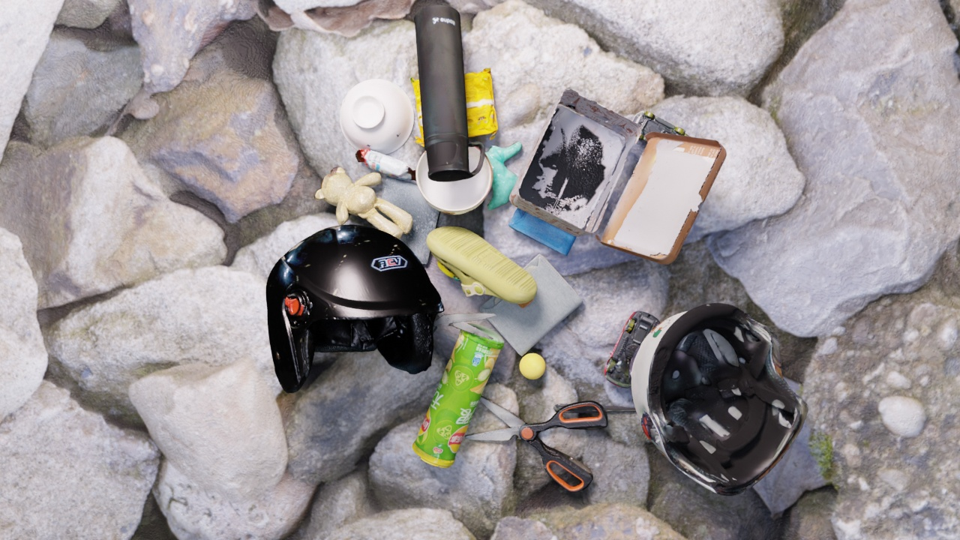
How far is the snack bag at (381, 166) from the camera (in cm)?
105.7
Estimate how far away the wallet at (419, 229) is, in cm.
107.8
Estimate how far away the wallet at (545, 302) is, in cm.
106.4
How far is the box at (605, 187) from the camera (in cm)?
96.9
